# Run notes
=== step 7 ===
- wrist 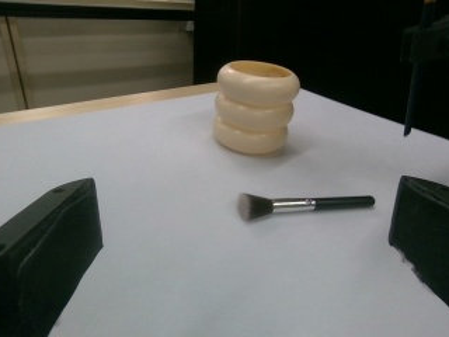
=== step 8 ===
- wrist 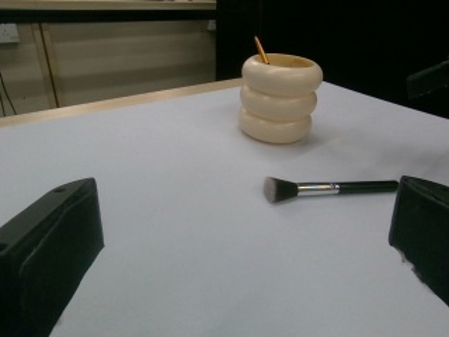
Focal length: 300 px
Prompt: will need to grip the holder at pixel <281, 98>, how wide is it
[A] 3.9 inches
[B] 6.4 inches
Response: A

